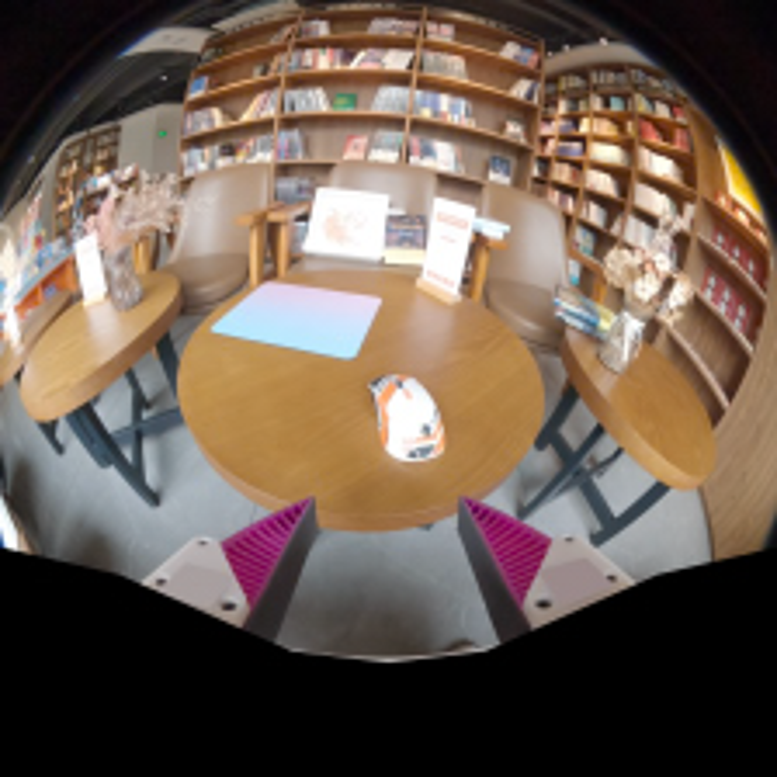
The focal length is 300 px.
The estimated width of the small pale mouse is 6.3 cm.
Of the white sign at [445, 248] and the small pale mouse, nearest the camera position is the small pale mouse.
